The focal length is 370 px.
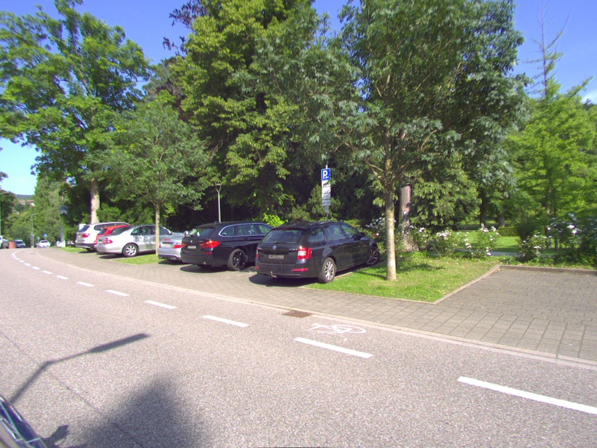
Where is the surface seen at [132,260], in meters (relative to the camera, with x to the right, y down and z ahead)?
(-7.11, 1.52, 15.93)

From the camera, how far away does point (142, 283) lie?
10496 mm

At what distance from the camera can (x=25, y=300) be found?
318 inches

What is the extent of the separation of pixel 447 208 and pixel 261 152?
446 inches

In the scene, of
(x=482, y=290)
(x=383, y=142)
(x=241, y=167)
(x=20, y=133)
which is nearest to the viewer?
(x=482, y=290)

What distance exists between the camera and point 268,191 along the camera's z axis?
82.0ft

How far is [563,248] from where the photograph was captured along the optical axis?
370 inches

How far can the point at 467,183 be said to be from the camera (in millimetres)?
20965

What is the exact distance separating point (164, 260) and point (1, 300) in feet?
19.0

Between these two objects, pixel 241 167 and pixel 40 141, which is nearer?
pixel 241 167

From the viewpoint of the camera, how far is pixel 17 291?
367 inches

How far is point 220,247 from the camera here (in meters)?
11.0

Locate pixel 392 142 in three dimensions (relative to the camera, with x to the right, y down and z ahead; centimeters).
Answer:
(215, -182, 853)

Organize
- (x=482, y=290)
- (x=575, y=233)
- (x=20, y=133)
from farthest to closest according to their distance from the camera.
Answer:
(x=20, y=133) → (x=575, y=233) → (x=482, y=290)

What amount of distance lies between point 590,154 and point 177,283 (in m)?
20.9

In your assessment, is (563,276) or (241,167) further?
(241,167)

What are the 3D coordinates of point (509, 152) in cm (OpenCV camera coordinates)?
(378, -124, 666)

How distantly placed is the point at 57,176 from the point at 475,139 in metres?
29.3

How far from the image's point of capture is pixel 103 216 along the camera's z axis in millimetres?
28774

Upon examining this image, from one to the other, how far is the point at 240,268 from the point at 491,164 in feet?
23.9

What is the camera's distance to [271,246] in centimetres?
865

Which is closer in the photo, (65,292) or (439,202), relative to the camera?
(65,292)

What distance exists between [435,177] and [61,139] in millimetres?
24450
